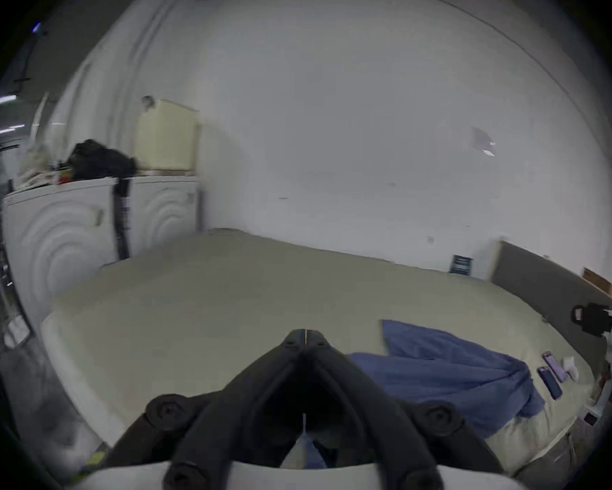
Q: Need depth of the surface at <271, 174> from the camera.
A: 1.182 meters
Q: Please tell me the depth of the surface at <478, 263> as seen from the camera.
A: 1.077 meters
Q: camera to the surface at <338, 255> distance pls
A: 1.084 meters
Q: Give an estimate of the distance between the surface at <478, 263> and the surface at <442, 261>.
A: 0.343 meters
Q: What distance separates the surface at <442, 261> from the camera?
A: 1.131 meters
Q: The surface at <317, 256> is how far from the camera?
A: 1.019 meters
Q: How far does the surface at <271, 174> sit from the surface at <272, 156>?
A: 0.117 meters
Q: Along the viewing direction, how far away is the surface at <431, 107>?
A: 0.900 meters
